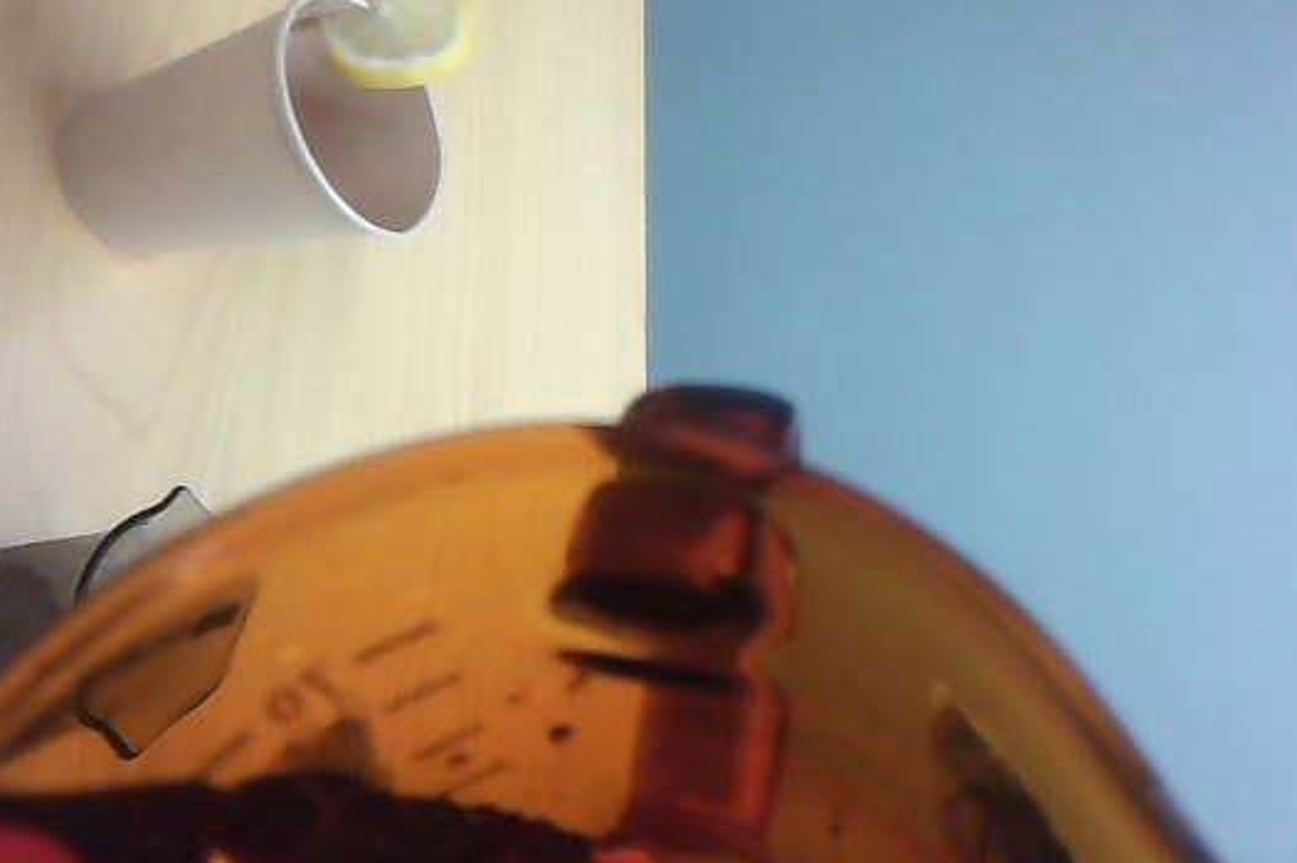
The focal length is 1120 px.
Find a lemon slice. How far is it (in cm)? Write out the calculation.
Pixel: (413, 30)
Endpoints: (324, 26), (472, 0)
Size in the image = √((472 - 324)² + (26 - 0)²) = 150 px
Actual size ≈ 4.5 cm
Depth = focal length · actual size / size in the image = 1120 · 4.5 / 150 = 33.6 cm
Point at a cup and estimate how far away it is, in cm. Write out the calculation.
Pixel: (242, 141)
Endpoints: (241, 30), (254, 239)
Size in the image = √((254 - 241)² + (239 - 30)²) = 209 px
Actual size ≈ 6.1 cm
Depth = focal length · actual size / size in the image = 1120 · 6.1 / 209 = 32.7 cm
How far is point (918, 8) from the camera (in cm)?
212.1
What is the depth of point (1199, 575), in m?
1.592
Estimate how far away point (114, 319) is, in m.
0.351
